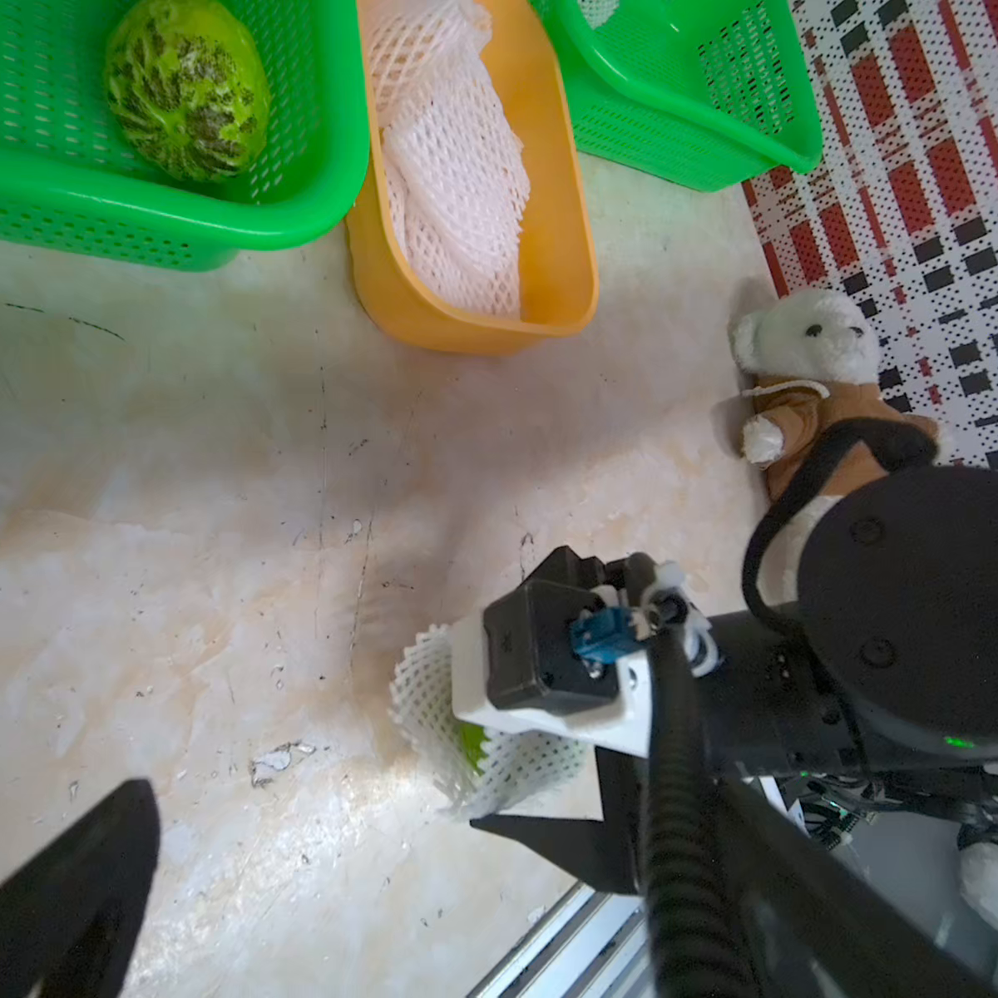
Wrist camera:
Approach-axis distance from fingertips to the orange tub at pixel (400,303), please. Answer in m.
0.261 metres more.

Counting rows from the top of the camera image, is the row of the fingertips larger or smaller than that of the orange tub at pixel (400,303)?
The row number is larger for the fingertips.

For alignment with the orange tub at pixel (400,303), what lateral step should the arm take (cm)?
Approximately 1.5 centimetres left.

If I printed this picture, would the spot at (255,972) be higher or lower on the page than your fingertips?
The spot at (255,972) is lower in the picture.

